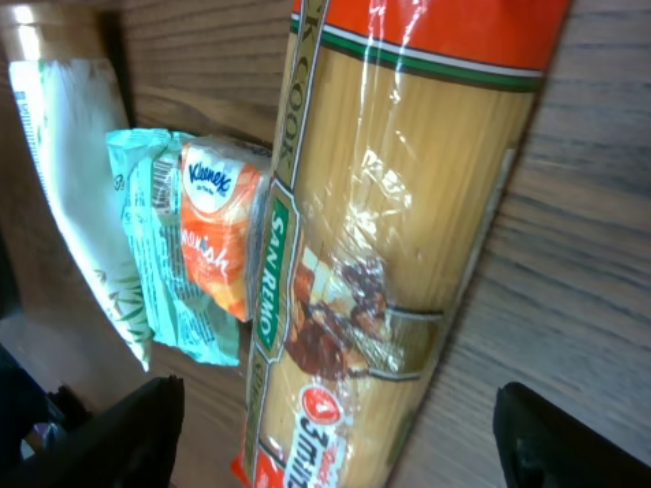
Q: When packing items in order from the camera's right side to its left side, would the gripper be packed before the gold cap at [49, 30]?
A: yes
Q: Should someone who says the teal packet at [196, 328] appears right of the gripper in the wrist camera view be corrected?
A: yes
Q: Which appears later when sweeping across the photo from right to left, the gold cap at [49, 30] or the teal packet at [196, 328]?
A: the gold cap
